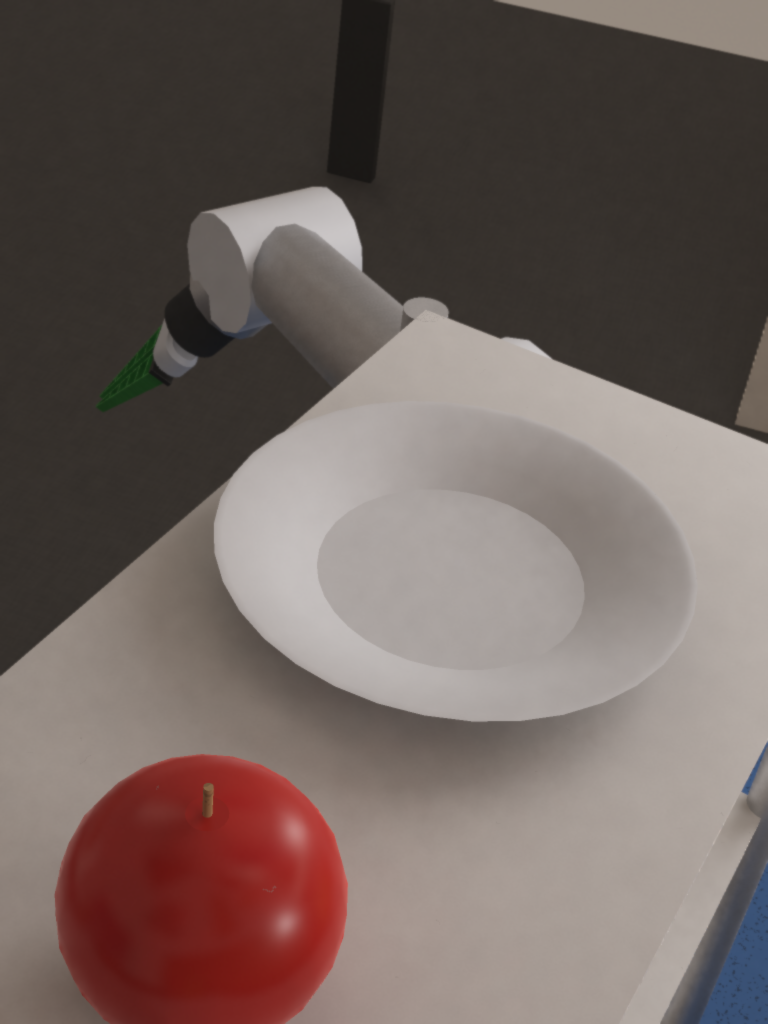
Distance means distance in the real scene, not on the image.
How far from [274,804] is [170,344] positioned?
1025 millimetres

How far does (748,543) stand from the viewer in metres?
0.596

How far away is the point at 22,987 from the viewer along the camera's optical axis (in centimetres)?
41.2

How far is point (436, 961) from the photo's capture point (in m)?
0.432

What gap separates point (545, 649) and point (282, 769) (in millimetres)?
107

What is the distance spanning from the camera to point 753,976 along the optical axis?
116.0cm

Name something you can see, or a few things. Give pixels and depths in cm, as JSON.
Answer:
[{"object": "plate", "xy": [455, 561], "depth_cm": 56.2}]

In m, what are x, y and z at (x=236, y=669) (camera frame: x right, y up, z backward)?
(-0.050, -0.053, -0.513)

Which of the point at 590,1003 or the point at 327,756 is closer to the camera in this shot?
the point at 590,1003

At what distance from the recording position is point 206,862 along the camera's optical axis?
0.366 m

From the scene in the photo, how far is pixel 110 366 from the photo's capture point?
316.1cm

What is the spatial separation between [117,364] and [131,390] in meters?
1.784

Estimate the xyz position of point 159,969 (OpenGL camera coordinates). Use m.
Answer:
(-0.054, -0.109, -0.361)

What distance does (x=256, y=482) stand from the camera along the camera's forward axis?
0.565 meters

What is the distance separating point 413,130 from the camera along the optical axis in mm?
4198

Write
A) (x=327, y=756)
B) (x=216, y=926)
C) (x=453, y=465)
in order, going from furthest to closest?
1. (x=453, y=465)
2. (x=327, y=756)
3. (x=216, y=926)

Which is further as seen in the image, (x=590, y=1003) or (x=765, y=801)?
(x=765, y=801)

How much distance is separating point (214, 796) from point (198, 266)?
0.990 m
